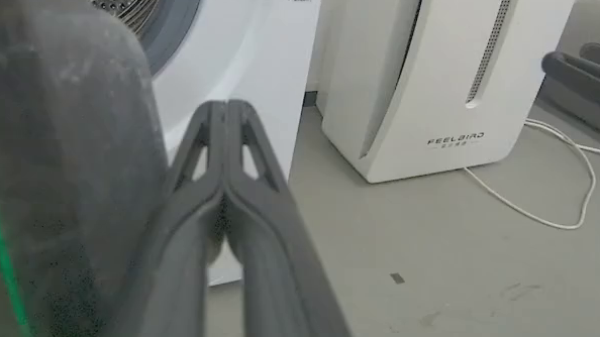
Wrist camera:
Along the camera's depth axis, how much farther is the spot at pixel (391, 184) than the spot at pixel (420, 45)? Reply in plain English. 18.9 cm more distance.
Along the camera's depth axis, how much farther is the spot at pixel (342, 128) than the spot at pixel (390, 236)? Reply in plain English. 16.7 cm more distance.
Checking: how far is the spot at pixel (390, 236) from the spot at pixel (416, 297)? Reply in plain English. It's about 12.7 cm.
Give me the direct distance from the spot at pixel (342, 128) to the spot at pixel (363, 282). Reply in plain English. It comes to 37.2 cm.
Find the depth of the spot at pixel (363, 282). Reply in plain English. About 82.8 cm from the camera.
